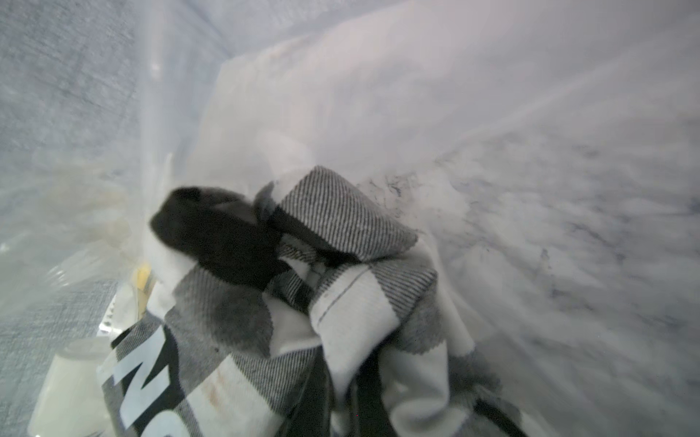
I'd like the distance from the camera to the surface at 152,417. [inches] I'd say 4.6 inches.
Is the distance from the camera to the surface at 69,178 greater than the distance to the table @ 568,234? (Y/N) Y
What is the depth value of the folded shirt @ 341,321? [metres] 0.074 metres, roughly.
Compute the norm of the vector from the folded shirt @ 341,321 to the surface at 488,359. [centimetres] The distance is about 9.0 centimetres.
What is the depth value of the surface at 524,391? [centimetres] Estimated at 10.7 centimetres.
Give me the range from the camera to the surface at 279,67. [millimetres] It's roughly 330 millimetres from the lens.
